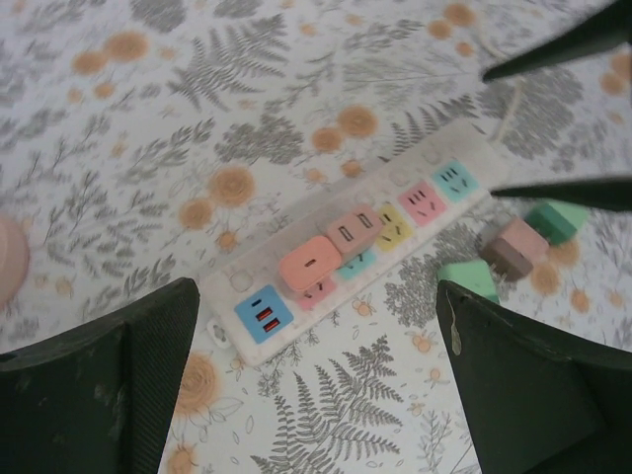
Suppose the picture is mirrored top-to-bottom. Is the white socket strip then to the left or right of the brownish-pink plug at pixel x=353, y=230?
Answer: Left
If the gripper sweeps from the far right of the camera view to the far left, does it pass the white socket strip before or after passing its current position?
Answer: After
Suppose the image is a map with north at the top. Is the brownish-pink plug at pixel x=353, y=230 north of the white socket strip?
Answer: Yes
